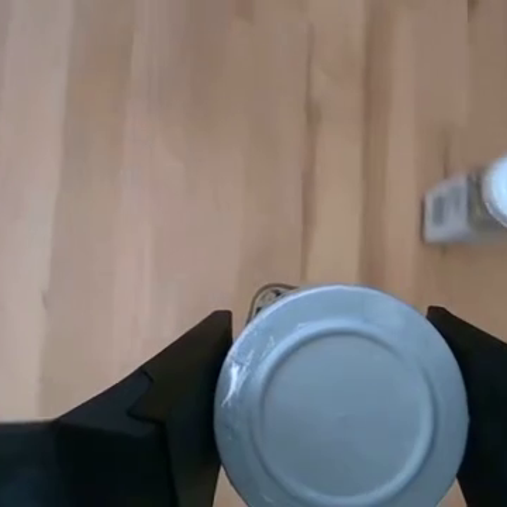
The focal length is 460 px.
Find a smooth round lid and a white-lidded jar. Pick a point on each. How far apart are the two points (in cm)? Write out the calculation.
Smooth round lid: pixel (340, 409), depth ≈ 7.8 cm
White-lidded jar: pixel (503, 199), depth ≈ 26.7 cm
Offset across the image ≈ 13.6 cm
Depth offset = 26.7 - 7.8 = 18.9 cm
Distance = √(offset across the image² + depth offset²) = √(13.6² + 18.9²) = 23.3 cm
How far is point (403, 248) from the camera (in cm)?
37.0
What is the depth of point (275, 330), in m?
0.081
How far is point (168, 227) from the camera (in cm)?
34.9
